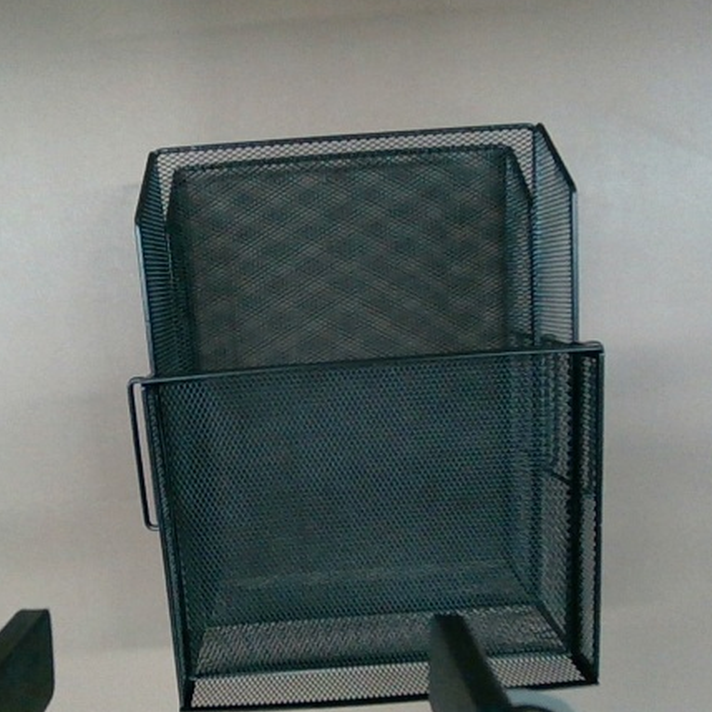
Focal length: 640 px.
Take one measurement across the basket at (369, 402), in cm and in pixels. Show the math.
True span ≈ 36.4 cm
Edges: (350, 138), (388, 699)
Apparent span = √((388 − 350)² + (699 − 138)²) = 562 px
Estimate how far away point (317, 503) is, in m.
0.507
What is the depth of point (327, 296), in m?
0.483
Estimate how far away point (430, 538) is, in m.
0.512
